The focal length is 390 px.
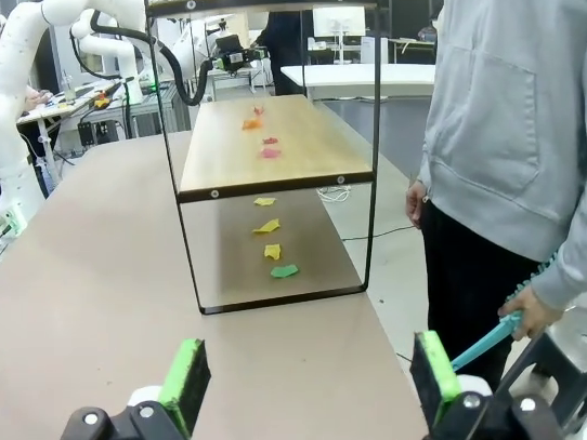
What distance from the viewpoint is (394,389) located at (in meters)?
0.349

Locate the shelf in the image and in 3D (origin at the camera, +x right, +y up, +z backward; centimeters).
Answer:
[268,147], at (-3.1, 9.0, -47.8)

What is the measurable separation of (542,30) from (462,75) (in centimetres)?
16.2

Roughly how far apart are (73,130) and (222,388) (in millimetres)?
2497

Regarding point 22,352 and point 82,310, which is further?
point 82,310

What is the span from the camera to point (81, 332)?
1.401 feet

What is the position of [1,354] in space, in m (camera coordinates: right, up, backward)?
(-0.376, -0.172, -0.383)

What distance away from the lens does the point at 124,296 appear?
488mm

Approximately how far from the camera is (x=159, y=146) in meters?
1.013

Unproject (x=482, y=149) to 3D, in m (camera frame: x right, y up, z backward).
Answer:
(0.279, 0.104, -0.525)

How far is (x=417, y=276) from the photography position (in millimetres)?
1825

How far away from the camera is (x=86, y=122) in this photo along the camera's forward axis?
7.038 feet

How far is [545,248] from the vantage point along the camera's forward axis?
51.0 centimetres

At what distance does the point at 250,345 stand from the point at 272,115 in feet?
1.225

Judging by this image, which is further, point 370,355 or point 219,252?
point 219,252

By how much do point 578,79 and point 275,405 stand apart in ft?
1.737

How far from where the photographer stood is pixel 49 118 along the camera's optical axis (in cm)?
209.6

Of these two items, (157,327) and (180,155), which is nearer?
(157,327)
